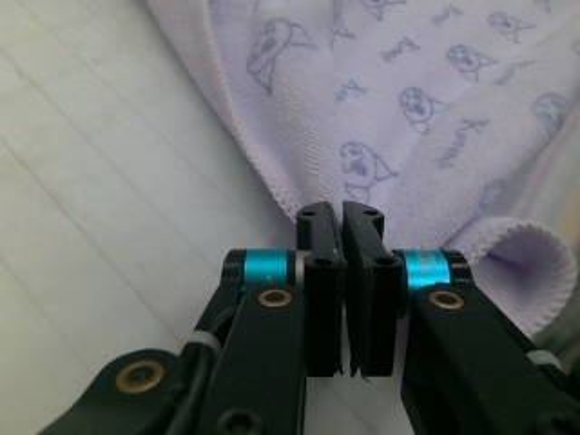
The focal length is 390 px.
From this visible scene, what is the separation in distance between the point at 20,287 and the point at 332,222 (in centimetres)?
8.5

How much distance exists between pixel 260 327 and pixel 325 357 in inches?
0.95

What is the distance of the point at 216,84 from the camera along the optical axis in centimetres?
13.5

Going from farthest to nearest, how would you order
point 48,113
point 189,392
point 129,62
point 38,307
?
point 129,62 → point 48,113 → point 38,307 → point 189,392

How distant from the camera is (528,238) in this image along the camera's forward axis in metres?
0.11

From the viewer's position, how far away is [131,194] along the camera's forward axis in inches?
4.97

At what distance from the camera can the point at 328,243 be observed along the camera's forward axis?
8.4cm

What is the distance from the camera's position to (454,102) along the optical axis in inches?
6.43

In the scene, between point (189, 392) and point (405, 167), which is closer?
point (189, 392)

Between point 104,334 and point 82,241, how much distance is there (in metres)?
0.03

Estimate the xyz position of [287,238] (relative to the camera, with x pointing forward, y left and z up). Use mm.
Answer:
(120, 1, -6)

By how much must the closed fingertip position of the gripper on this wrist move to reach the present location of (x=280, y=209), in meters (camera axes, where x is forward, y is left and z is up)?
(0.014, 0.015, 0.010)

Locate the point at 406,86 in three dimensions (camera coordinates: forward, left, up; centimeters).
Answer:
(16.7, -5.0, 5.6)

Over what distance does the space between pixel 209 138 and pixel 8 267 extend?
0.239ft

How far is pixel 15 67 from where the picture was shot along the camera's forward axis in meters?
0.14

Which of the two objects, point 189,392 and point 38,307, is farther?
point 38,307

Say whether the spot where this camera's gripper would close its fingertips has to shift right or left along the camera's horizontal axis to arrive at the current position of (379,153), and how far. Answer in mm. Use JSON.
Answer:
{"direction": "right", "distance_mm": 20}

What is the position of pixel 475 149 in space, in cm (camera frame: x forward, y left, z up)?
(13.6, -6.5, 2.4)

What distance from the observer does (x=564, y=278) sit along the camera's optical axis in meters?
0.10

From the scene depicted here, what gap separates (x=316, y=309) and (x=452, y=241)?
0.06m

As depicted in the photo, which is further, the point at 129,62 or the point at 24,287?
the point at 129,62

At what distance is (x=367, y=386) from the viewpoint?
0.11m

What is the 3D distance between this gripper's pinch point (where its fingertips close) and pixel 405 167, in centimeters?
4.4

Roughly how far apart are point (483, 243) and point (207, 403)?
8.7 cm

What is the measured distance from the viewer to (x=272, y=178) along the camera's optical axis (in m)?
0.11

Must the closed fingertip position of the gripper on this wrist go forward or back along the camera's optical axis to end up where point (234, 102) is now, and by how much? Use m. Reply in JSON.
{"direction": "forward", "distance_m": 0.020}

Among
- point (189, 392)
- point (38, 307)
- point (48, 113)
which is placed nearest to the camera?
point (189, 392)
